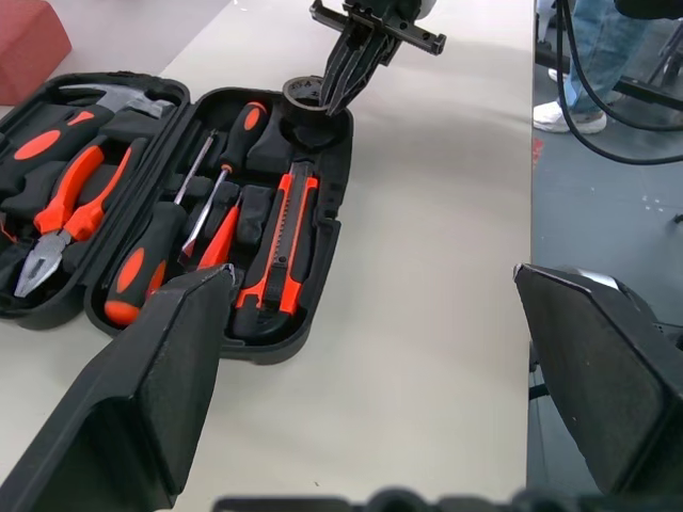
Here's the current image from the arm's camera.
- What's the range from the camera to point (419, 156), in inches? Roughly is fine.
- 15 in.
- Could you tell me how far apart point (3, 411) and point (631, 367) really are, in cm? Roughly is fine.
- 30 cm.
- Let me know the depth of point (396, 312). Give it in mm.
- 290 mm.
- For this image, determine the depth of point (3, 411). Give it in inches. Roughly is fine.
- 9 in.
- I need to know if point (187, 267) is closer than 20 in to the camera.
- Yes.
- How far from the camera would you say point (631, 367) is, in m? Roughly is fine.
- 0.06 m.
